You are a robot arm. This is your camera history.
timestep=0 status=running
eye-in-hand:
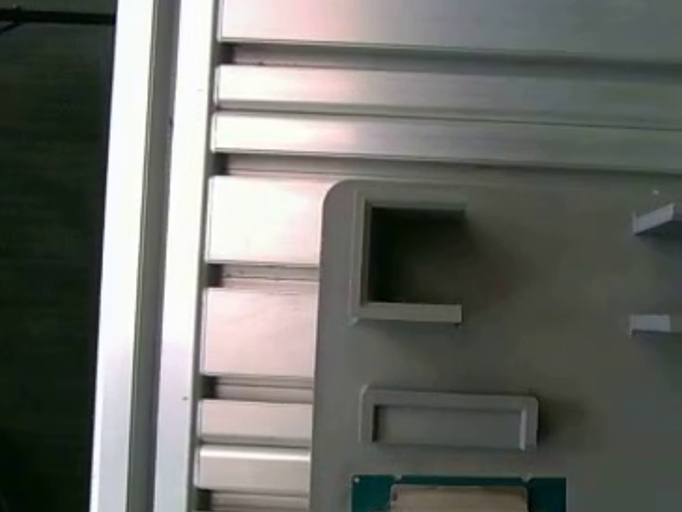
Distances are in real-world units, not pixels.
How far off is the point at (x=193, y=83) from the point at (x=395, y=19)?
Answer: I'd say 76 mm.
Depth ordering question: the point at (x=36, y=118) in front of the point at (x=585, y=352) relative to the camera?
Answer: no
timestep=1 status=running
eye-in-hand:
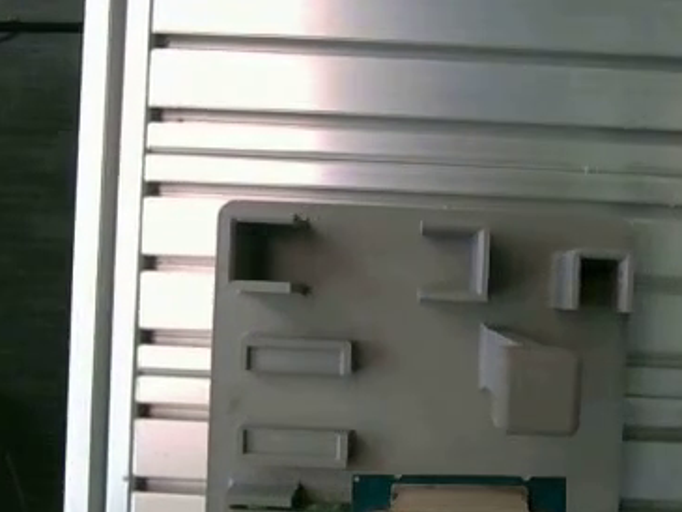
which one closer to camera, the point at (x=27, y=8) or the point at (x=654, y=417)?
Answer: That's the point at (x=654, y=417).
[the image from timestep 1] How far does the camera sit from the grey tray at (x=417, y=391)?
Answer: It's roughly 386 mm from the lens.
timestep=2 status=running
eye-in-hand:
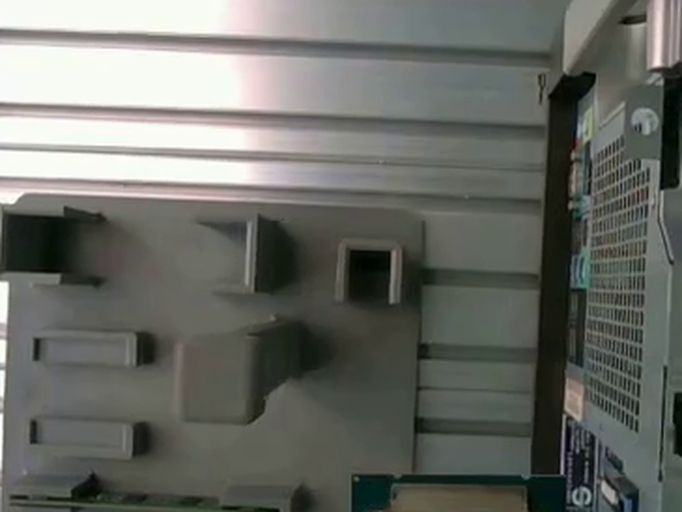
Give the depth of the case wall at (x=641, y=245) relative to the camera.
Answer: Looks like 249 mm.
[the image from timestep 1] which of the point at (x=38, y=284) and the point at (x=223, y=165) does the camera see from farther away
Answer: My answer is the point at (x=38, y=284).
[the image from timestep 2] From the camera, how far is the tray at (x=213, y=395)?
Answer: The tray at (x=213, y=395) sits about 255 mm away.
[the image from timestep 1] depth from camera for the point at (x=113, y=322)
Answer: I'd estimate 414 mm.
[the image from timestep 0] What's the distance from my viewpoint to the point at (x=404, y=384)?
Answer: Maybe 252 mm.
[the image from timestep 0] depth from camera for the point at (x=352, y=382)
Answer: That's 254 mm.
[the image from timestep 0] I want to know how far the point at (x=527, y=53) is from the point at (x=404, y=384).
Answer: 125 mm or so.
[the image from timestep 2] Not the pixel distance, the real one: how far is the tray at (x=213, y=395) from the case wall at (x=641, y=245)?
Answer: 156 mm
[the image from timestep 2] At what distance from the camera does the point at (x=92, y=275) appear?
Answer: The depth is 400 mm.
